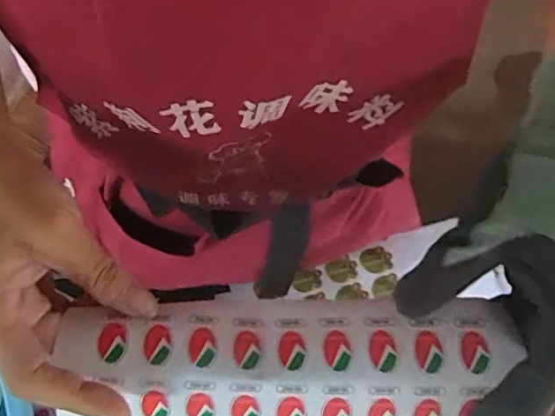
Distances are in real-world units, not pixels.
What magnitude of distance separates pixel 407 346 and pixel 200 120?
15.3cm

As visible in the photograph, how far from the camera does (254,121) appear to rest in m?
0.281

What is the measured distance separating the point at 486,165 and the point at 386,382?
442 millimetres

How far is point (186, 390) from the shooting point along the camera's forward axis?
267 mm

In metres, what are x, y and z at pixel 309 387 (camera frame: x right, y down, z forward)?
(0.014, 0.085, 0.270)

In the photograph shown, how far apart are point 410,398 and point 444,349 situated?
2.9 centimetres

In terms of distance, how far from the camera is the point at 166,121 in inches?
10.88

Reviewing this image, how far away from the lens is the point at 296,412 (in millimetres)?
275

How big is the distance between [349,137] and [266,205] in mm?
80

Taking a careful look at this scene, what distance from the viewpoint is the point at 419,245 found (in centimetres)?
66.2

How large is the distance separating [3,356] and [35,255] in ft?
0.157

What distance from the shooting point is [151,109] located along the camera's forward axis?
0.269m

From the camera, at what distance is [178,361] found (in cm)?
26.8

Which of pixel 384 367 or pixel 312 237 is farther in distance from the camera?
pixel 312 237

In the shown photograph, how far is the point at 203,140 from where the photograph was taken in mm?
293

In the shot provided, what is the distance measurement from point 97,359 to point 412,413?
155 millimetres

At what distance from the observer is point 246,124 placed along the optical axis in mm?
283

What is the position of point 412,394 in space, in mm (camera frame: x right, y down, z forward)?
(64, 89, 275)

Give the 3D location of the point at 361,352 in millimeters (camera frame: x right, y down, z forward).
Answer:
(40, 70, 277)

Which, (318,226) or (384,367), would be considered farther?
(318,226)

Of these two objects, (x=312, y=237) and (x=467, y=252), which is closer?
(x=467, y=252)
